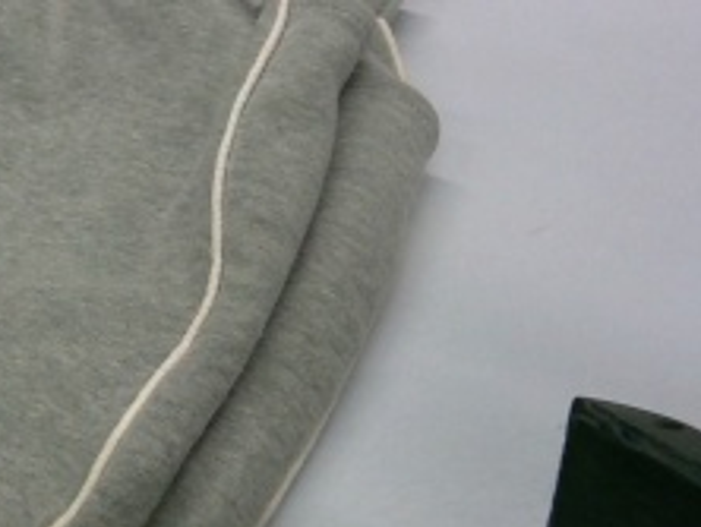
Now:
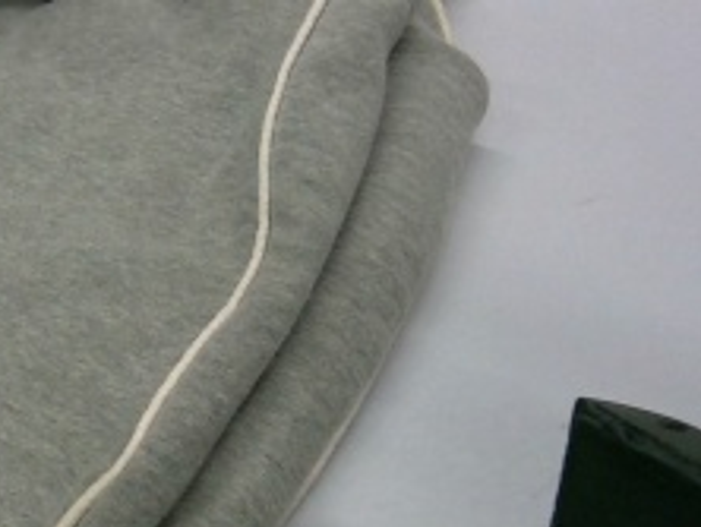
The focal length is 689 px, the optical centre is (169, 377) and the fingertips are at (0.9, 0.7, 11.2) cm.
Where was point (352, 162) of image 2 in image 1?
[302, 200]
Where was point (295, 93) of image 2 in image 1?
[246, 132]
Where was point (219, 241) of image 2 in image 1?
[175, 278]
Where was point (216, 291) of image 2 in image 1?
[171, 329]
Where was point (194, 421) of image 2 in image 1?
[147, 463]
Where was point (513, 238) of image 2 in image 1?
[466, 268]
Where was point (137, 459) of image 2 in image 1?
[90, 503]
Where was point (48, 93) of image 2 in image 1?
[8, 127]
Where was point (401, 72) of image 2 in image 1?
[352, 107]
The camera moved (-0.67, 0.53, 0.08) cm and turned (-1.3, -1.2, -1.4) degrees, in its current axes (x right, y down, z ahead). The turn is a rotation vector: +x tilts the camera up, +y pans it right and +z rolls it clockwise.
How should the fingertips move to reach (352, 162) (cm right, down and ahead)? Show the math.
In image 1: (302, 200)
Lens distortion: small
With the camera's turn undone = (302, 200) rotated by (1.3, 1.2, 1.4) degrees = (322, 186)
Parallax in x = 322 - 352 = -30 px
Pixels from centre = 322 - 169 = 153 px
Depth = (focal length * move right - pixels from centre * move ahead) / parallax = (689 * (-0.67) - 153 * 0.08) / (-30) = (-461.63 - 12.24) / (-30) = -473.87 / (-30) = 15.8 cm
Right of the camera = (x - centre x) * depth / focal length = (352 - 169) * 15.8 / 689 = 4.2 cm
Down from the camera = (y - centre y) * depth / focal length = (162 - 377) * 15.8 / 689 = -4.9 cm
From the fingertips = (right, down, depth) - fingertips = (4.2, -4.9, 15.8) - (0.9, 0.7, 11.2) = (3.3, -5.6, 4.6) cm
Would the fingertips close on that exact spot? no
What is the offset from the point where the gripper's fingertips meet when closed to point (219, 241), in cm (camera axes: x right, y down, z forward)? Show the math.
In image 1: (175, 278)
Lens distortion: small
With the camera's turn undone = (175, 278) rotated by (1.3, 1.2, 1.4) degrees = (192, 262)
Parallax in x = 192 - 219 = -27 px
Pixels from centre = 192 - 169 = 23 px
Depth = (focal length * move right - pixels from centre * move ahead) / parallax = (689 * (-0.67) - 23 * 0.08) / (-27) = (-461.63 - 1.84) / (-27) = -463.47 / (-27) = 17.2 cm
Right of the camera = (x - centre x) * depth / focal length = (219 - 169) * 17.2 / 689 = 1.2 cm
Down from the camera = (y - centre y) * depth / focal length = (241 - 377) * 17.2 / 689 = -3.4 cm
From the fingertips = (right, down, depth) - fingertips = (1.2, -3.4, 17.2) - (0.9, 0.7, 11.2) = (0.3, -4.1, 6.0) cm
Would the fingertips close on that exact spot? no
